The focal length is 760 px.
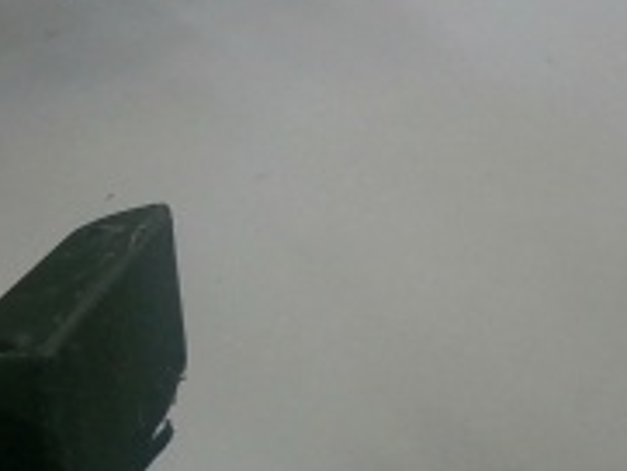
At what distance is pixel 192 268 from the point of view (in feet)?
0.77

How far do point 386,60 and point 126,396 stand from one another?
0.22 m

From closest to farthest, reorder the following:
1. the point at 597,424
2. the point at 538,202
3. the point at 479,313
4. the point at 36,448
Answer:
the point at 36,448 → the point at 597,424 → the point at 479,313 → the point at 538,202

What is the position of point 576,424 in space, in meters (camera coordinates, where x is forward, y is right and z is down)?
(0.174, 0.063, 0.045)

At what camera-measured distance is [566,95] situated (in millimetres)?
254

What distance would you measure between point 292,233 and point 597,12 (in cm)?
15.2

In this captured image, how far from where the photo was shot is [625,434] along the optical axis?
169mm

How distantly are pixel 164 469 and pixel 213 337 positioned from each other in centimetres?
3.9

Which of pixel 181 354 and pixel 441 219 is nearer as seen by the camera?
pixel 181 354

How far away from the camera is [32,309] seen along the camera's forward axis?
0.258ft

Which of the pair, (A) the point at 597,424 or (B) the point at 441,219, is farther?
(B) the point at 441,219

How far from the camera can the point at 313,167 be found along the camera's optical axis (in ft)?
0.83

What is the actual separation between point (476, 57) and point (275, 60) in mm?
78

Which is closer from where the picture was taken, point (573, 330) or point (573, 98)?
point (573, 330)

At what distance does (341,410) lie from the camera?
190mm

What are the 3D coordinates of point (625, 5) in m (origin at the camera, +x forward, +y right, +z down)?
(0.283, 0.121, -0.090)

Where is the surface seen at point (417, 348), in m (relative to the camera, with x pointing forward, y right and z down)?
(0.198, 0.028, 0.030)

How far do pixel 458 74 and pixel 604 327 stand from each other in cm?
11.9

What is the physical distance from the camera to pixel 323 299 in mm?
215

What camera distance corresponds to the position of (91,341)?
79 mm

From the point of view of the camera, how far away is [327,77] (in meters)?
0.29

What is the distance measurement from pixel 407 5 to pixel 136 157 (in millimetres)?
126

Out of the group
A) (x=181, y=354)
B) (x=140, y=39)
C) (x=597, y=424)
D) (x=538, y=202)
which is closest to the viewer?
(x=181, y=354)
